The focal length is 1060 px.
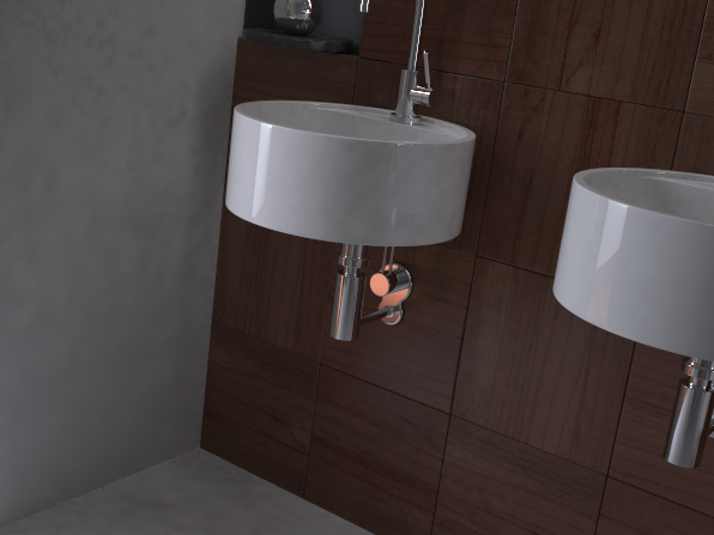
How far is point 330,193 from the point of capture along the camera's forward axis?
1.65m

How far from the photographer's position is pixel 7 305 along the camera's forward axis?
190 cm

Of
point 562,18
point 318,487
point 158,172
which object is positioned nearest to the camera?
point 562,18

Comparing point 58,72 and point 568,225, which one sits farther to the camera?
point 58,72

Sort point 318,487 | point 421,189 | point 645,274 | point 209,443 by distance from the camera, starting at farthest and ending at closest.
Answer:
1. point 209,443
2. point 318,487
3. point 421,189
4. point 645,274

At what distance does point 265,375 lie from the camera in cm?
232

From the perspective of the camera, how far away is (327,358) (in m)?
2.21

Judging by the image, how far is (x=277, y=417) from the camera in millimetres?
2316

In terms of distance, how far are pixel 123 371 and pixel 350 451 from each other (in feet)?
1.65

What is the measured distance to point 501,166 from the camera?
1.91 m

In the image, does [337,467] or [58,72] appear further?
[337,467]

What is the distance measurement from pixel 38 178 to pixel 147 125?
10.9 inches

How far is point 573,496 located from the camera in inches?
75.9

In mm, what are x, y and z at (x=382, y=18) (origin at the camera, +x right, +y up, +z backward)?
(47, 469, -2007)

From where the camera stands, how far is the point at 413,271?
2.05 meters

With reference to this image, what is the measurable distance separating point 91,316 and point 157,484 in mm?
435

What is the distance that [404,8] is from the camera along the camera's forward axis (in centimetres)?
198

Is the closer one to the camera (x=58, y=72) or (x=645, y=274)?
(x=645, y=274)

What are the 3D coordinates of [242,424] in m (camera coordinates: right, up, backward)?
(-0.26, -0.35, -2.38)

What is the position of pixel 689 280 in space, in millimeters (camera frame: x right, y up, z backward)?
(402, -16, -1328)

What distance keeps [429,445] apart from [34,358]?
2.57 ft

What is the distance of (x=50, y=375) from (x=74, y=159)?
43cm

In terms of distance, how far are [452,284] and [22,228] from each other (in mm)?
799
